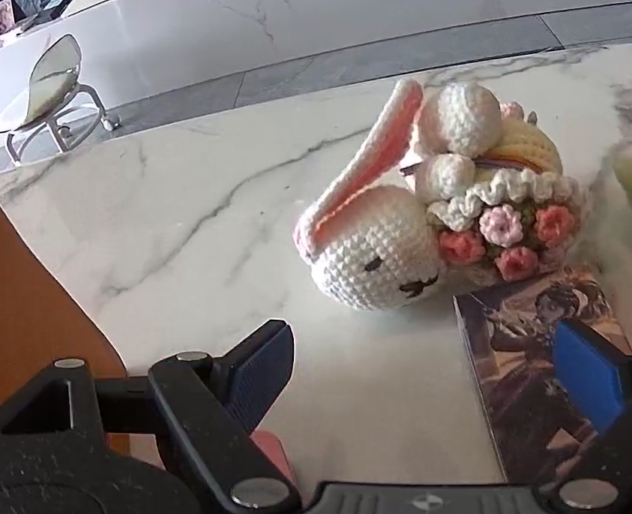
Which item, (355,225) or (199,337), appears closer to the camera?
(355,225)

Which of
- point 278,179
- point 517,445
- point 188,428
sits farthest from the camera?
point 278,179

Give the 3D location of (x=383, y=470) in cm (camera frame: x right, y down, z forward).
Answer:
(2.2, 7.9, 19.7)

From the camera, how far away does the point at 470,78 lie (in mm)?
362

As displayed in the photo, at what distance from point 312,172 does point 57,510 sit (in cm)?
29.0

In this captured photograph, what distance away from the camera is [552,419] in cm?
16.4

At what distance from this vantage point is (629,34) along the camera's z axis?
3.567 ft

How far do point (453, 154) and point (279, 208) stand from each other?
0.458ft

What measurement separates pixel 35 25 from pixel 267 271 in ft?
5.079

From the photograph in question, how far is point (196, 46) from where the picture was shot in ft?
4.515

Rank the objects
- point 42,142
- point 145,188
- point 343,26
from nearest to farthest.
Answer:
1. point 145,188
2. point 343,26
3. point 42,142

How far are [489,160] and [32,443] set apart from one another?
0.182 meters

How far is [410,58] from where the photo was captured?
4.094 ft

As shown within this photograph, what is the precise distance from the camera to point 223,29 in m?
1.341

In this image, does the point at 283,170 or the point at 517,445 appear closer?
the point at 517,445

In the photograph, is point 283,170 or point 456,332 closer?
point 456,332

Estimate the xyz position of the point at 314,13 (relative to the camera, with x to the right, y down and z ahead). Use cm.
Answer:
(-2.0, -59.9, 130.0)

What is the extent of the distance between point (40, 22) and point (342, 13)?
0.908 meters

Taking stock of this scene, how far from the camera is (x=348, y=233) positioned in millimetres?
214

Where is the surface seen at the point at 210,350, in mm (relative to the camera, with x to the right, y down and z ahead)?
(-51, 45, 262)

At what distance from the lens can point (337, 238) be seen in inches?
8.53

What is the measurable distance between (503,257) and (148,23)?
4.540 ft

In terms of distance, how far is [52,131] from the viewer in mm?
1234
